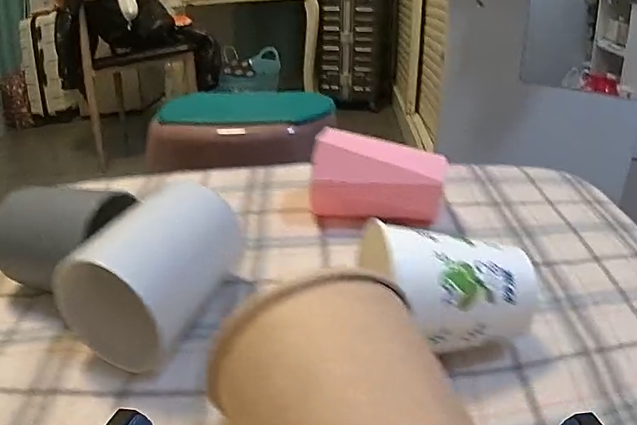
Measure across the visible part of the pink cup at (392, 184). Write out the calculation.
Physical span ≈ 9.6 cm
Edge pixels: (311, 172), (444, 192)
Span in the image = sqrt((444 - 311)^2 + (192 - 172)^2) = 134 px
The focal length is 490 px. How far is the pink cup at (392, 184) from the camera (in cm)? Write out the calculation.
Depth = focal length * physical span / span in the image = 490 * 9.6 / 134 = 35.1 cm
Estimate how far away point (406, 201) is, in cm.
35.4
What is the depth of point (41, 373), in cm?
23.4
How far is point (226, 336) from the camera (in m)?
0.164
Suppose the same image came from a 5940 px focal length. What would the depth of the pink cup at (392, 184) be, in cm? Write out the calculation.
Depth = focal length * physical span / span in the image = 5940 * 9.6 / 134 = 425.6 cm
